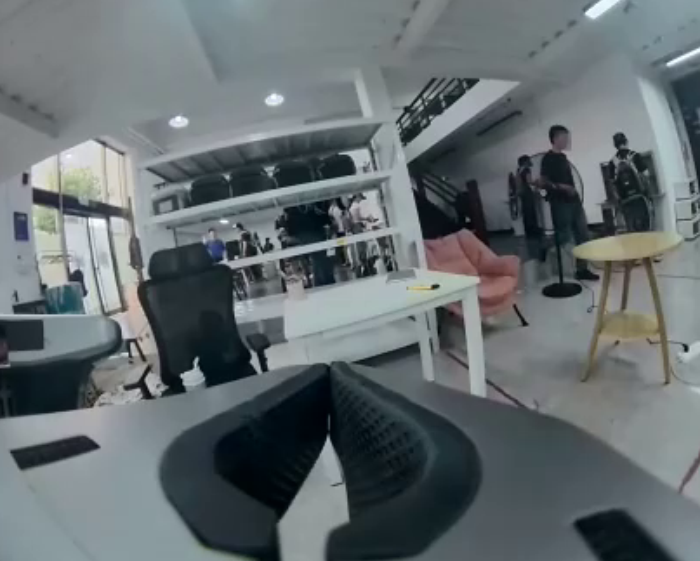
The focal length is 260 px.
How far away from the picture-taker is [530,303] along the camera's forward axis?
2653 millimetres

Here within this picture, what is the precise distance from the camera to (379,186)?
8.130 feet

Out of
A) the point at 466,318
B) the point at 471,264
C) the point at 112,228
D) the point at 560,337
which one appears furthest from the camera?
the point at 112,228

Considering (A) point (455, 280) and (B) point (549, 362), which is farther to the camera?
(B) point (549, 362)

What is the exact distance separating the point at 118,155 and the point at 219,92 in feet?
21.761

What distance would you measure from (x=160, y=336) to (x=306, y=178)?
1.478 m

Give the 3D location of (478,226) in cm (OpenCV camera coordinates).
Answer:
(267.8, -104.8, 514.0)

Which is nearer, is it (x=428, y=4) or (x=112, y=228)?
(x=428, y=4)

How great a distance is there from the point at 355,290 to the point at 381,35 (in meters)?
2.624

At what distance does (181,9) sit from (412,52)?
2.290 meters

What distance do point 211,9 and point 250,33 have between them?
45.6 centimetres

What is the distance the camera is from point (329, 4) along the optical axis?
147.8cm

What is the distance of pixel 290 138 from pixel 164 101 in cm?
162.9

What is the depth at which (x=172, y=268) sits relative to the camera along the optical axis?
1.306m

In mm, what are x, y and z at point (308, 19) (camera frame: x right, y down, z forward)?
(-329, -2272, 1618)

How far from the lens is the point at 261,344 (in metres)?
1.209

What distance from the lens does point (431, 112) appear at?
5636 mm

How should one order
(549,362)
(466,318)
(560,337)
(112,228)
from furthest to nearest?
1. (112,228)
2. (560,337)
3. (549,362)
4. (466,318)

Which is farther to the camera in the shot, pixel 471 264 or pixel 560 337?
pixel 471 264

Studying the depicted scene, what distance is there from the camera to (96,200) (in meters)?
4.653

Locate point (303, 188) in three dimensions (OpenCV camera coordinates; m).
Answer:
(-0.334, -0.656, 1.782)

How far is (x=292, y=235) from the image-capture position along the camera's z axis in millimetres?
2565

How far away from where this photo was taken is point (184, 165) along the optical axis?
1.782m
